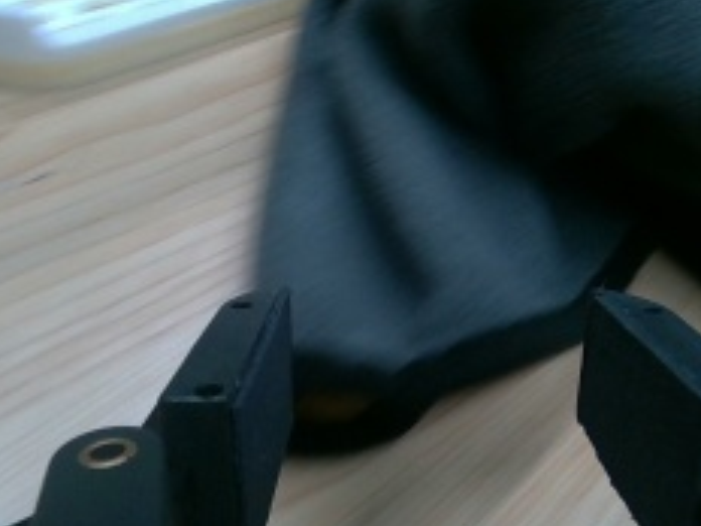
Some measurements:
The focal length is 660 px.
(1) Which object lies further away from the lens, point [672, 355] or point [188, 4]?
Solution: My answer is point [188, 4].
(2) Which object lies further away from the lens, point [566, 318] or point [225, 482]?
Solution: My answer is point [566, 318].
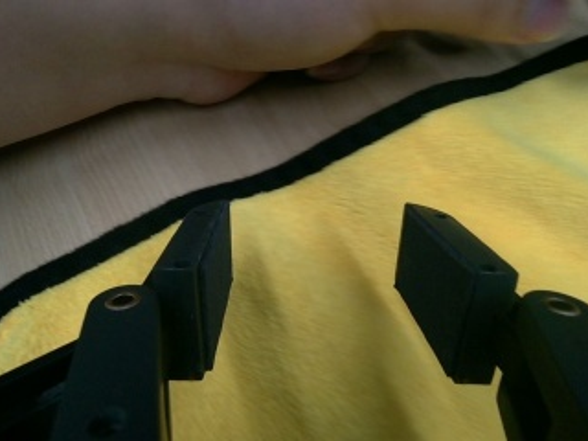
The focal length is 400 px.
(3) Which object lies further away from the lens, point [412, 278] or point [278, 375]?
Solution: My answer is point [278, 375].
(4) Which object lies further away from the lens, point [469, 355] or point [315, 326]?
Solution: My answer is point [315, 326].
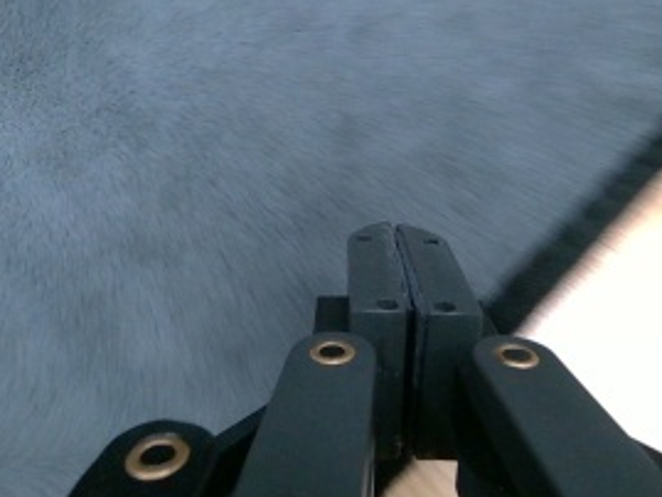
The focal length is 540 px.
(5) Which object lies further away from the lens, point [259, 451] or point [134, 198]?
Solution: My answer is point [134, 198].
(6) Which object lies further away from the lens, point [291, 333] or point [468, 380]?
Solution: My answer is point [291, 333].
